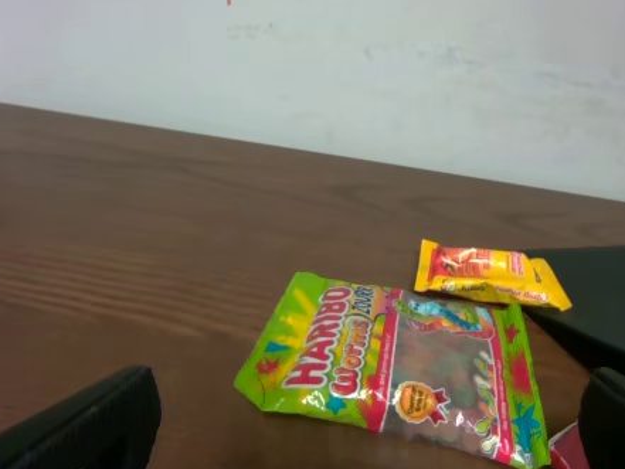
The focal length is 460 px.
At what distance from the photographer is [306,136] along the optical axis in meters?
0.611

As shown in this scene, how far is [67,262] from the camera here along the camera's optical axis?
0.389 metres

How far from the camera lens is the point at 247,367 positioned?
303mm

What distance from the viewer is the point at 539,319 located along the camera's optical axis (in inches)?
13.96

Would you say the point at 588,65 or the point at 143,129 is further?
the point at 143,129

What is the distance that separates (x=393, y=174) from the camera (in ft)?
1.895

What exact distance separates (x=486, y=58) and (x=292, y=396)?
442 millimetres

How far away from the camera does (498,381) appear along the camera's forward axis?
283 mm

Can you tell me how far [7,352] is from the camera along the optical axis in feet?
1.018

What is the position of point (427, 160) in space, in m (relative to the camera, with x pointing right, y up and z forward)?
(0.153, 0.098, 0.596)

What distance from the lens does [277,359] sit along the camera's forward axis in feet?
0.999

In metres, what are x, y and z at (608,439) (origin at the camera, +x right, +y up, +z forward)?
(0.055, -0.038, 0.079)

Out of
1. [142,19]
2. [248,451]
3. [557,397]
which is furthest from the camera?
[142,19]

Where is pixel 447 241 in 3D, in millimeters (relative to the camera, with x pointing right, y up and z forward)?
(137, -7, 456)

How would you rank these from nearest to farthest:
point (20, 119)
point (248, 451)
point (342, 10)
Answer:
point (248, 451)
point (342, 10)
point (20, 119)

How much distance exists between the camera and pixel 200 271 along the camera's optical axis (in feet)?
1.283

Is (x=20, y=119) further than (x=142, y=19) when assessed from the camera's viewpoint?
Yes

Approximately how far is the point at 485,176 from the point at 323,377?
415 millimetres

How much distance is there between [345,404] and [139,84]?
1.677ft

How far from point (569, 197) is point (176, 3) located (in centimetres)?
54.3

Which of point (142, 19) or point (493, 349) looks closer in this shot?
point (493, 349)

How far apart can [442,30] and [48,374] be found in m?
0.492

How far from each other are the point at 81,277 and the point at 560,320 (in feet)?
1.224
